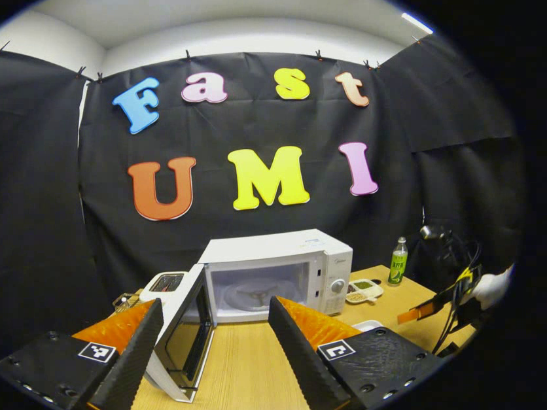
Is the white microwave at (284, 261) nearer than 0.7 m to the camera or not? yes
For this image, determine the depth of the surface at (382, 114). That's 0.972 m.
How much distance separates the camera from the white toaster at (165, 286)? 0.475 m from the camera.
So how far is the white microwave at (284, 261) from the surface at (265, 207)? 0.432 m
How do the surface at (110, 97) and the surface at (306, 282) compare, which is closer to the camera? The surface at (306, 282) is the nearer one.
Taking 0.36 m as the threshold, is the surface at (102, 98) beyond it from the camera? yes
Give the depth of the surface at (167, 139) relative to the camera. 0.802 m.
